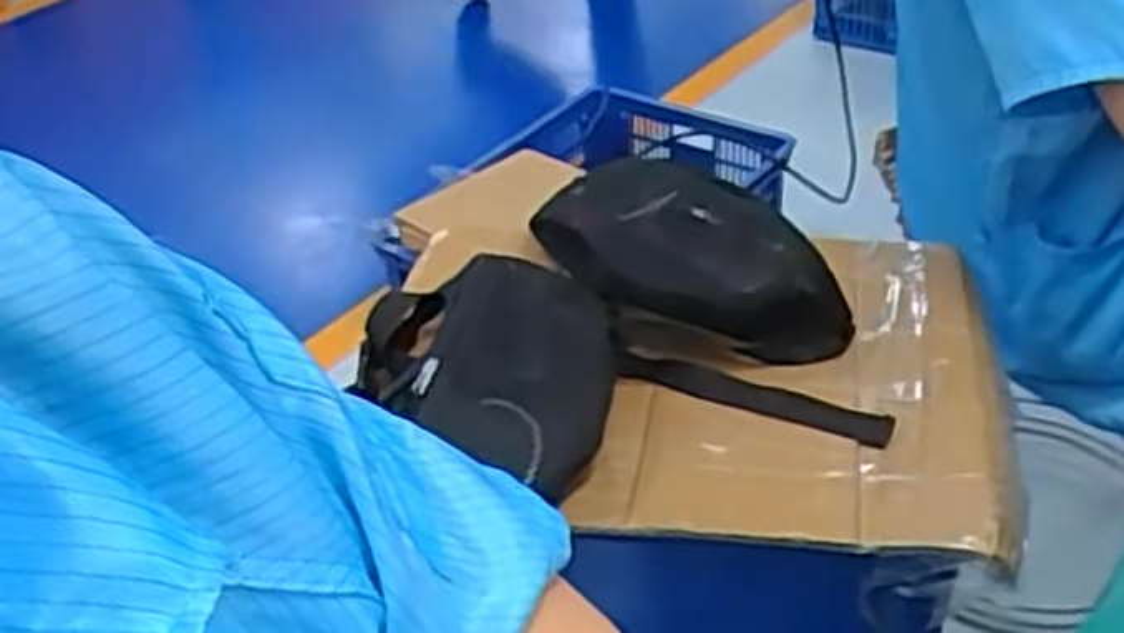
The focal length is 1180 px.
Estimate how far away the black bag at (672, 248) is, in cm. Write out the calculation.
Edges: (535, 213), (852, 340)
True size ~ 26.9 cm
Size in the image = sqrt((852 - 535)**2 + (340 - 213)**2) = 341 px
Depth = focal length * true size / size in the image = 1180 * 26.9 / 341 = 93.1 cm
